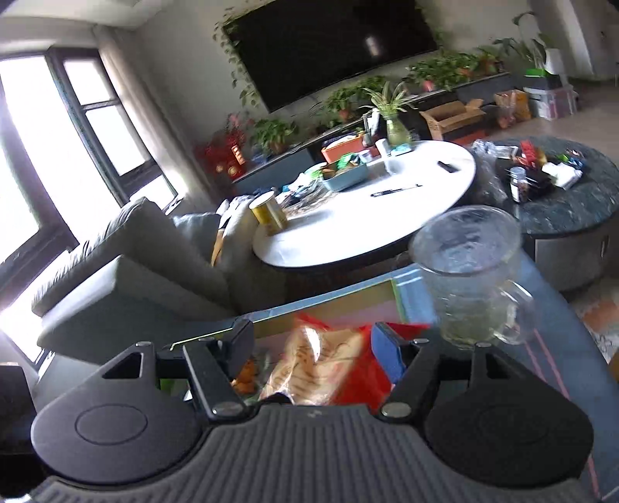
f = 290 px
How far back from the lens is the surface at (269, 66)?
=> 192.0 cm
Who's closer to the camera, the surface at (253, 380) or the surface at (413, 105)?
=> the surface at (253, 380)
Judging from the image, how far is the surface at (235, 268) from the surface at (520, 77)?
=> 275.3 cm
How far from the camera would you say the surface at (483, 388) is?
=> 5.8 cm
